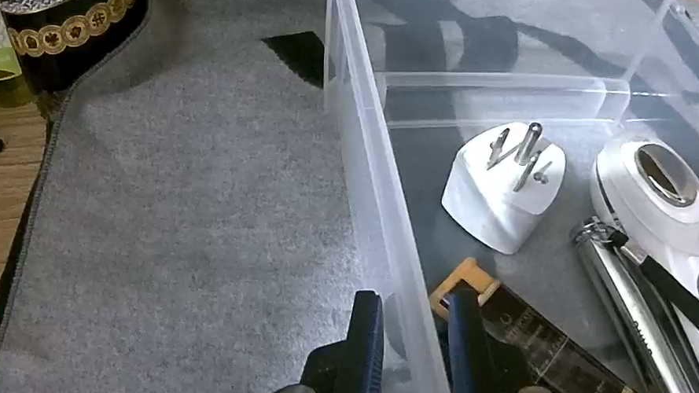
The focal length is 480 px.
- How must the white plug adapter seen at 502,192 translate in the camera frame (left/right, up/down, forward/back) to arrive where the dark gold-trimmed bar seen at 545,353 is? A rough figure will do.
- 0.01 metres to the right; 0.05 metres down; 0.02 metres back
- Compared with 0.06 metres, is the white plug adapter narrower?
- yes
